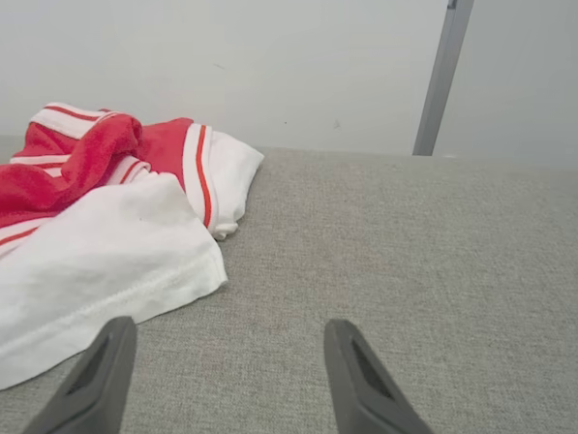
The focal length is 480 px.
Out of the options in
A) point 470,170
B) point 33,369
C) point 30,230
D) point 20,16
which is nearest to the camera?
point 33,369

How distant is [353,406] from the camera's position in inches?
3.27

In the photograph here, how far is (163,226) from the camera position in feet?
0.74

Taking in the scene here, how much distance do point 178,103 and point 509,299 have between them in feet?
1.63

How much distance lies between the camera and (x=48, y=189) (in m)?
0.24

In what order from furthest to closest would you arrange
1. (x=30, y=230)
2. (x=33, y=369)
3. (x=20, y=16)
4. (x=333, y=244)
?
(x=20, y=16)
(x=333, y=244)
(x=30, y=230)
(x=33, y=369)

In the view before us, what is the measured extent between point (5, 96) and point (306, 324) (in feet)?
1.98

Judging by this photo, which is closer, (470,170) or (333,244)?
(333,244)

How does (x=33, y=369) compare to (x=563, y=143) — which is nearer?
(x=33, y=369)

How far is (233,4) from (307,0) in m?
0.08

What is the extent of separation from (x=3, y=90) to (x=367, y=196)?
1.779ft

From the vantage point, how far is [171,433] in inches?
6.60

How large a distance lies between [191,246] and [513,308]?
164 mm

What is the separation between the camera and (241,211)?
284 millimetres

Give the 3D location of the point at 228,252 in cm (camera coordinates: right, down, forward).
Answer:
(-3.4, 1.9, 26.5)

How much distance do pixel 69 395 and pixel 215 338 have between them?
0.14 metres

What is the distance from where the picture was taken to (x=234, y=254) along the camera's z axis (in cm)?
26.4

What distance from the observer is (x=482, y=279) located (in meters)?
0.27

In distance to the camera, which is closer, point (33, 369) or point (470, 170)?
point (33, 369)

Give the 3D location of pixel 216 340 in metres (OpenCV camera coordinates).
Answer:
(-0.032, 0.055, 0.208)

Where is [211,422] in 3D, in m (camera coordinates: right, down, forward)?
(-0.029, 0.079, 0.174)

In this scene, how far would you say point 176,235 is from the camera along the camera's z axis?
0.23 metres

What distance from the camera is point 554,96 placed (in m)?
0.65
